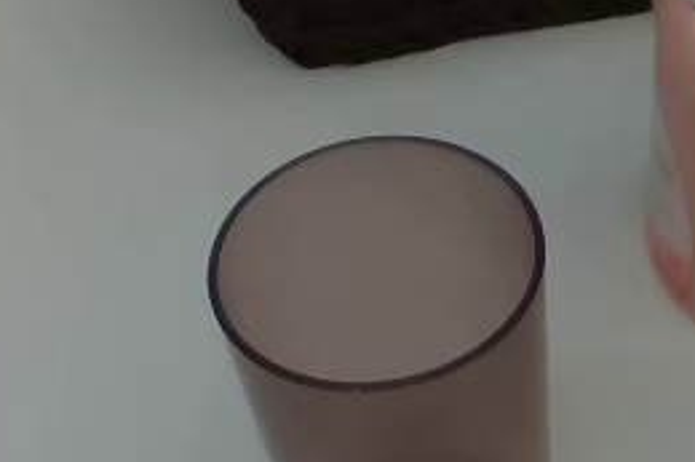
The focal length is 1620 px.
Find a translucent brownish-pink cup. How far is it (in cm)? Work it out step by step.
Position in the image: (378, 265)
Edges: (237, 367), (542, 362)
Span in pixels = √((542 − 237)² + (367 − 362)²) = 305 px
Actual span ≈ 6.6 cm
Distance from the camera = focal length × actual span ÷ span in pixels = 1620 × 6.6 ÷ 305 = 35.1 cm
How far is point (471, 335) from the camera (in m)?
0.389
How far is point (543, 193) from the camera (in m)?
0.489
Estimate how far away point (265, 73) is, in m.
0.523
